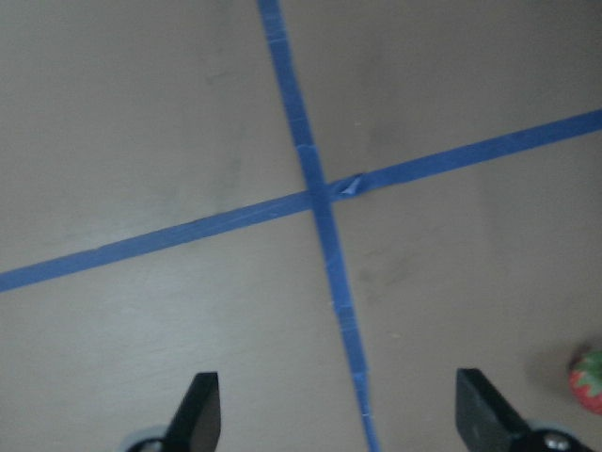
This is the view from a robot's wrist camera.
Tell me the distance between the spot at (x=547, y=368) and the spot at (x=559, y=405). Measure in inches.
1.0
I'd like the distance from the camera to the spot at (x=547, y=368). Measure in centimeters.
24.1
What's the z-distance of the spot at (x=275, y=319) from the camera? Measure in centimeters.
23.5
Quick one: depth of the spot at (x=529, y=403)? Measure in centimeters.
24.5
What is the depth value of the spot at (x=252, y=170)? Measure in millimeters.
220
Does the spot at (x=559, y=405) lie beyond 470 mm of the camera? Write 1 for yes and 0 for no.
0
